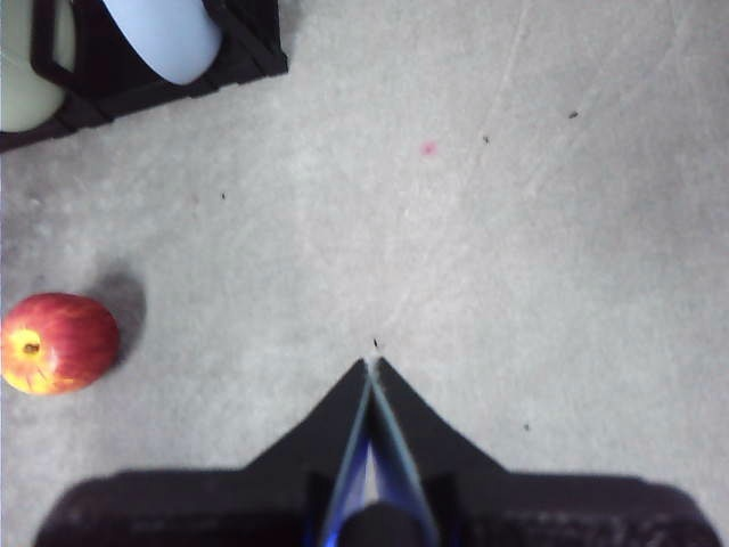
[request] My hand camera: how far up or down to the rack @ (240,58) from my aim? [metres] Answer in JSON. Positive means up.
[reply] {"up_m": 0.081}
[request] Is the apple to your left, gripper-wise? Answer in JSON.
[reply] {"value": true}
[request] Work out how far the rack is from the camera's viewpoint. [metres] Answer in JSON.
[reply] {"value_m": 0.371}
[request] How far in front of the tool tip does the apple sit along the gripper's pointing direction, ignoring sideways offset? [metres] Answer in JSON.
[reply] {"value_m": 0.191}
